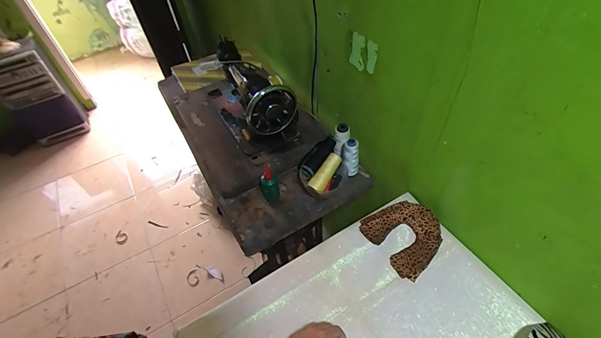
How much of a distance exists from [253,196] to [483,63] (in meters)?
0.587

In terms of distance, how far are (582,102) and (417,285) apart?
428 mm

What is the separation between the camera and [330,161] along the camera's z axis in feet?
2.621

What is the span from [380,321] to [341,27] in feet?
2.160

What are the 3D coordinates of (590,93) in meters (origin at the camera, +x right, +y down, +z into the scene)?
(0.348, -0.091, 0.376)

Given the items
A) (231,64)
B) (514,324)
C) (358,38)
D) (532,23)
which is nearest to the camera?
(532,23)

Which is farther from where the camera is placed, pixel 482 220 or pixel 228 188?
pixel 228 188

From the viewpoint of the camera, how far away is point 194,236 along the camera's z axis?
160.9cm

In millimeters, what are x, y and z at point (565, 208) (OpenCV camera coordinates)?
(395, 59, 466)

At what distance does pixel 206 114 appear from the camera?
1.044 metres

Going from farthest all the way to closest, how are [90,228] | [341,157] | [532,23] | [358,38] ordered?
[90,228] > [341,157] > [358,38] > [532,23]

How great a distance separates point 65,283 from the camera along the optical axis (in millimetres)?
1416

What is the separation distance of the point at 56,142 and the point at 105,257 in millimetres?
990

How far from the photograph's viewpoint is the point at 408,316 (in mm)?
612

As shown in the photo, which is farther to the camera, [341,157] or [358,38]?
[341,157]

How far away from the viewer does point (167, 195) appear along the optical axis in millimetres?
1744

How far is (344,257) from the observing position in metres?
0.697

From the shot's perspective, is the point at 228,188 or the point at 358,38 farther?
the point at 228,188

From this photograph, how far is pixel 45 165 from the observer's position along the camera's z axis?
5.986 feet

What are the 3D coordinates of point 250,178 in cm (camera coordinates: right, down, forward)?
(-13.5, 2.5, 85.3)

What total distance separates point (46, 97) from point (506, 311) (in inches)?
89.54

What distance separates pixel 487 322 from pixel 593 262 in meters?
0.221

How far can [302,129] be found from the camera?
973 mm
